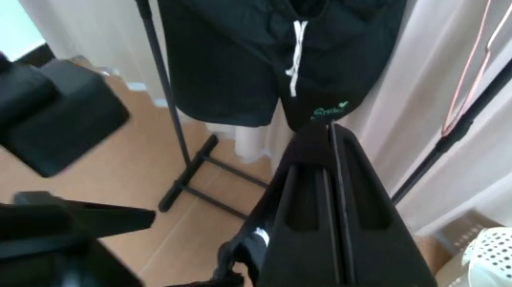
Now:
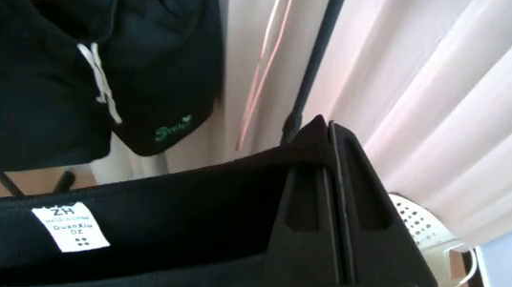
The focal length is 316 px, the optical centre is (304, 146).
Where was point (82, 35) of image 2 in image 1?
[301, 14]
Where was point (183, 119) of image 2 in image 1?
[340, 104]
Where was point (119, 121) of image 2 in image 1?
[294, 95]
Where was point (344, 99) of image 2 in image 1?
[503, 116]
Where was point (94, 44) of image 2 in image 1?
[305, 22]
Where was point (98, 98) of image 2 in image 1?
[287, 71]
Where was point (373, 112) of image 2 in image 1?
out of view
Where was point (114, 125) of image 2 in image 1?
[288, 97]
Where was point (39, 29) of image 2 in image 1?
[273, 3]
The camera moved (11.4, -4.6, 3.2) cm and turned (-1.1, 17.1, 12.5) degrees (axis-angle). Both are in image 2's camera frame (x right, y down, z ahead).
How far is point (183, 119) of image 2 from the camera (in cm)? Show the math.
Match in image 1: (340, 104)
Lens distortion: small
Corrected for the turn = (340, 104) rotated by (1.1, -17.1, -12.5) degrees = (235, 101)
Disparity in x = 235 − 183 = 52 px
Pixels from centre = 235 − 304 = -69 px
Depth = (focal length × move right − pixels from centre × move ahead) ÷ disparity = (316 × 11.4 − (-69) × 3.2) ÷ 52 = (3602.4 − (-220.8)) ÷ 52 = 3823.2 ÷ 52 = 73.5 cm
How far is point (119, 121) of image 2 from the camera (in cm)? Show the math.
Match in image 1: (294, 95)
Lens distortion: small
Corrected for the turn = (294, 95) rotated by (1.1, -17.1, -12.5) degrees = (184, 100)
Disparity in x = 184 − 119 = 65 px
Pixels from centre = 184 − 304 = -120 px
Depth = (focal length × move right − pixels from centre × move ahead) ÷ disparity = (316 × 11.4 − (-120) × 3.2) ÷ 65 = (3602.4 − (-384)) ÷ 65 = 3986.4 ÷ 65 = 61.3 cm
